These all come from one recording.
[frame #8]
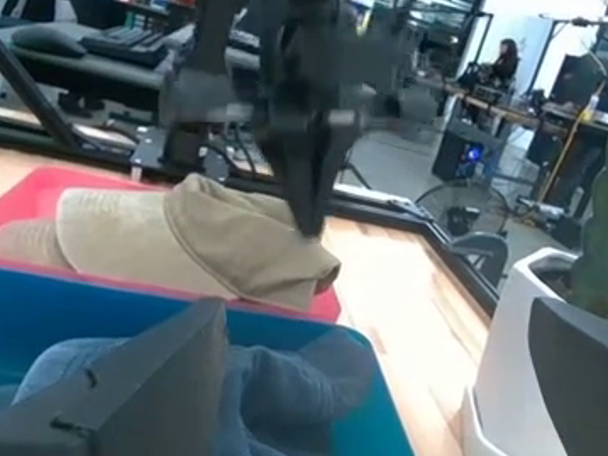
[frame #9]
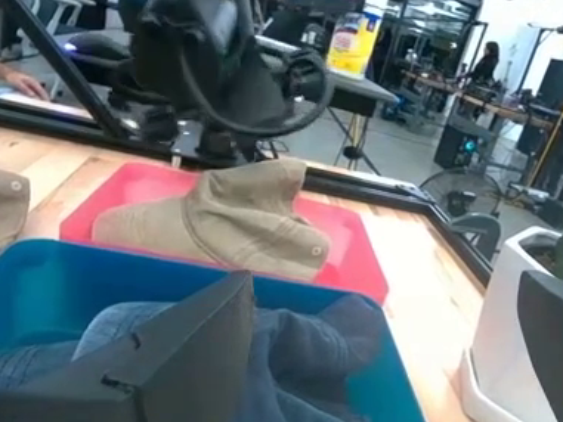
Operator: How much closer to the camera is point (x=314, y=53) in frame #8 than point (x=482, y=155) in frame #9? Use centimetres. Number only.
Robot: 340.1
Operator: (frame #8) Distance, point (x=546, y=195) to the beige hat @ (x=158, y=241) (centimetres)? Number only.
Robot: 381.4
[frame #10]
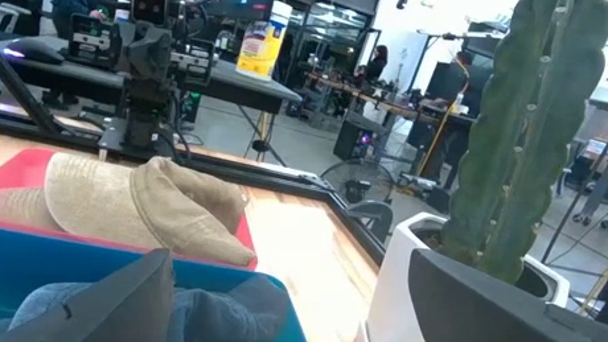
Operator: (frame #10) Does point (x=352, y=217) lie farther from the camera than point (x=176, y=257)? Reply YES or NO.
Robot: YES
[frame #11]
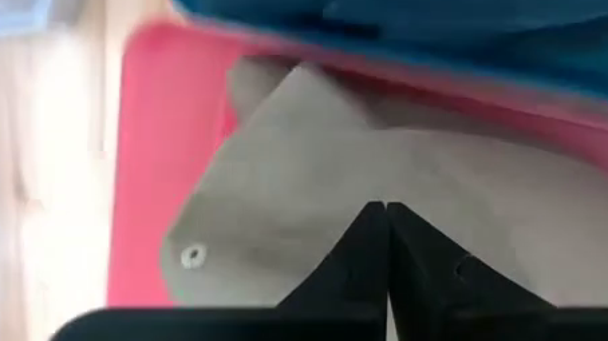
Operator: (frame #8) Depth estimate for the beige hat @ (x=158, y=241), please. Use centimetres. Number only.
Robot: 38.9
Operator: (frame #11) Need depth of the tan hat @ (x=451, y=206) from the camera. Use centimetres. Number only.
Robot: 14.6
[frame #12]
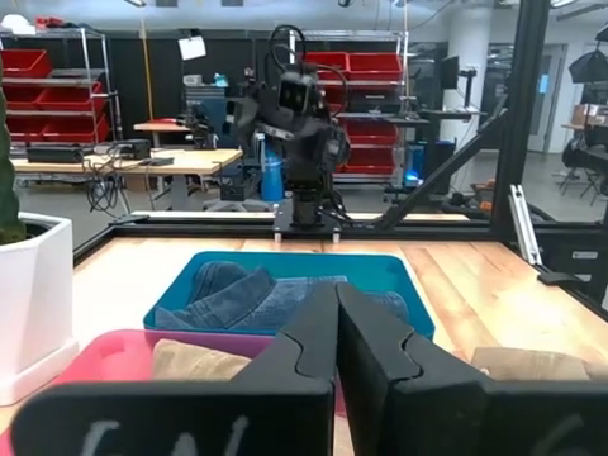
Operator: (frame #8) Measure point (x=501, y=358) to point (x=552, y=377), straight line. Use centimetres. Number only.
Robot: 29.8
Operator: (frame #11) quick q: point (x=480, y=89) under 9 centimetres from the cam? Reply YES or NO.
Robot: NO
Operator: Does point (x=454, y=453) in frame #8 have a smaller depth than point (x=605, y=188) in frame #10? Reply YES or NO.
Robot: YES
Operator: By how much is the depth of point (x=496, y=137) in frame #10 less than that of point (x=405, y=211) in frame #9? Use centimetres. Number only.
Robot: 46.9
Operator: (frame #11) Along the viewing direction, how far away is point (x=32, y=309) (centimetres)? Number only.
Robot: 34.0
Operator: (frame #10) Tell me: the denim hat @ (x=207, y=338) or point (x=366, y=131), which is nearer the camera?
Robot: denim hat @ (x=207, y=338)
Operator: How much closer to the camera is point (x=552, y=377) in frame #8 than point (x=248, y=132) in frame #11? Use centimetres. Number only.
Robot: 5.9
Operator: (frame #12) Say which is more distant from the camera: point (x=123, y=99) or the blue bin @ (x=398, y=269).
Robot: point (x=123, y=99)
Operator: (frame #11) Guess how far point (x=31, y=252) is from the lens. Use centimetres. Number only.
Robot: 32.6
